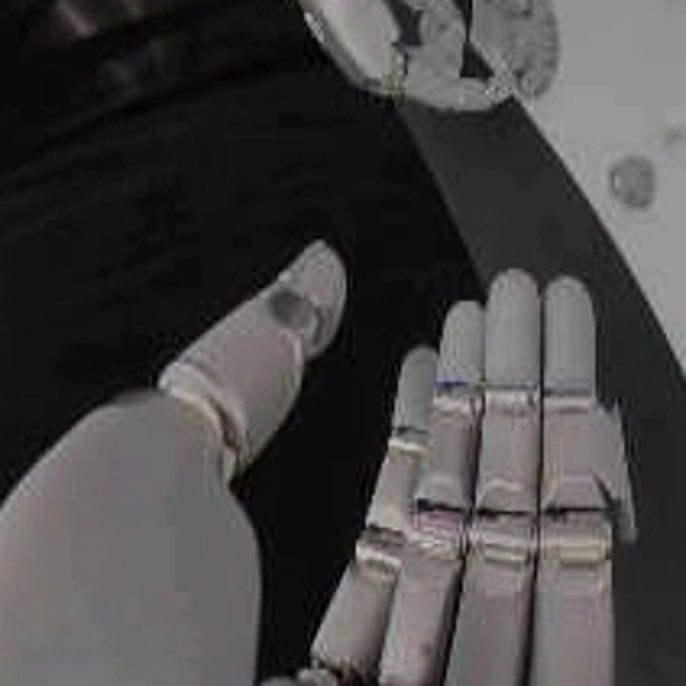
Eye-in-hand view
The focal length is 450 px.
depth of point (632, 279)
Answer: 247 millimeters
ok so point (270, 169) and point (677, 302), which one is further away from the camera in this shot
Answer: point (270, 169)
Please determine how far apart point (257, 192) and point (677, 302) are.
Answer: 1095 millimeters
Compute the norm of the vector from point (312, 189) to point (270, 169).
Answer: 167 millimeters
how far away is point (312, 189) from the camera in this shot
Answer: 1142 millimeters
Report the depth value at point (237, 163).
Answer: 1257 millimeters
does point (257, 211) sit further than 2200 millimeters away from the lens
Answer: no
